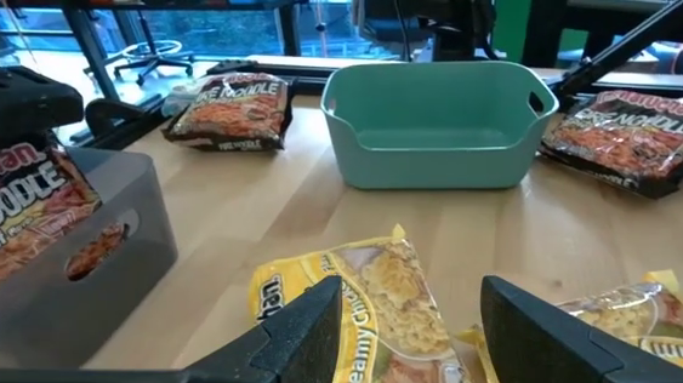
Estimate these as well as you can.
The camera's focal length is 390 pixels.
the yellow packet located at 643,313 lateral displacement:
137 millimeters to the right
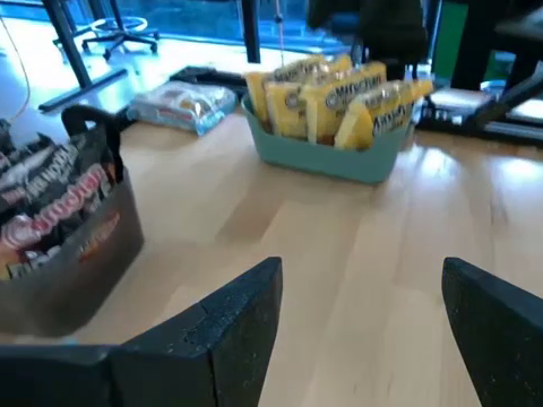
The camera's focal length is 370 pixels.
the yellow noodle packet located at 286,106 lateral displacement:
59 millimeters to the left
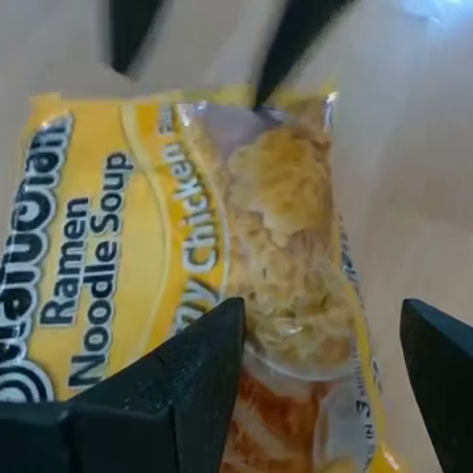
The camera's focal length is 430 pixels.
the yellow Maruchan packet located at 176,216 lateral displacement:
43 millimeters to the left
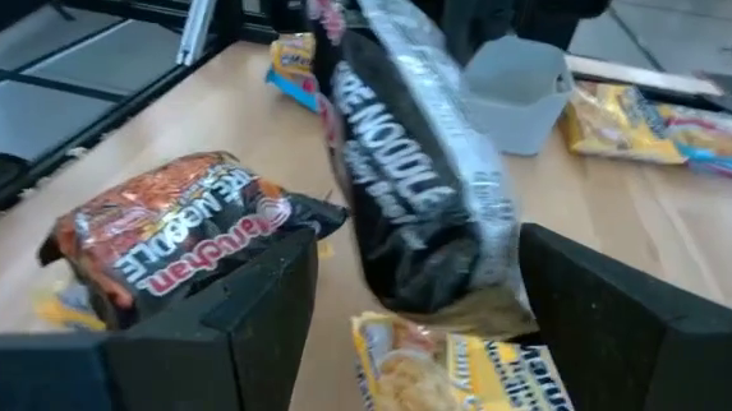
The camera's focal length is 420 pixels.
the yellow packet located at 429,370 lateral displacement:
17 millimeters to the right
